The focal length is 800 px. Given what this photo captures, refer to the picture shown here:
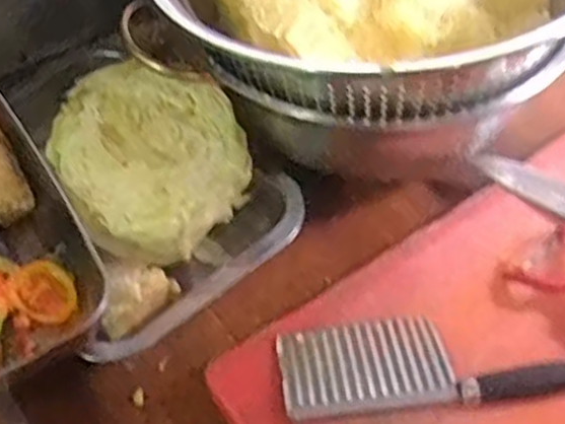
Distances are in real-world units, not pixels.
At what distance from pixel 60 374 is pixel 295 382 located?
0.521 feet

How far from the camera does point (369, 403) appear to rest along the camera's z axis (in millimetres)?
473

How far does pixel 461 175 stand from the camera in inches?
23.82

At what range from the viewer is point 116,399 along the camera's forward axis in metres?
0.508

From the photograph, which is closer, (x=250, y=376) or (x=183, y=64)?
(x=250, y=376)

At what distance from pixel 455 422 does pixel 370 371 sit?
5.7 centimetres

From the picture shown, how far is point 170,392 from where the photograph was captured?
507 millimetres

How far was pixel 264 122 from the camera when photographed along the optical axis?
542 millimetres

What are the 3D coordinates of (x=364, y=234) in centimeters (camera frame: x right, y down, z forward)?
(5.9, 1.7, 57.9)

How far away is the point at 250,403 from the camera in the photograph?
0.474 meters

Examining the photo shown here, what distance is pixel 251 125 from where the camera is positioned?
21.71 inches

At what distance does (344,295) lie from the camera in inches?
21.00

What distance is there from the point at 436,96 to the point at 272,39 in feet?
0.366

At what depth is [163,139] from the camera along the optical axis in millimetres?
517

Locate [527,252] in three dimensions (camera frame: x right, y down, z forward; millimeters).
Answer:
(166, 27, 545)

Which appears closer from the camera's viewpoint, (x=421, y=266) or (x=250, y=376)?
(x=250, y=376)

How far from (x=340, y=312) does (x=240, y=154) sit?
0.122 metres

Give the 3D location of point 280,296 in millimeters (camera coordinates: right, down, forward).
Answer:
(-1, 59, 556)

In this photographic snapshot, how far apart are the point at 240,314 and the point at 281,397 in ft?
0.291

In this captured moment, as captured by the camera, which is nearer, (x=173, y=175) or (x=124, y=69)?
(x=173, y=175)

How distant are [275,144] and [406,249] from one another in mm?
115
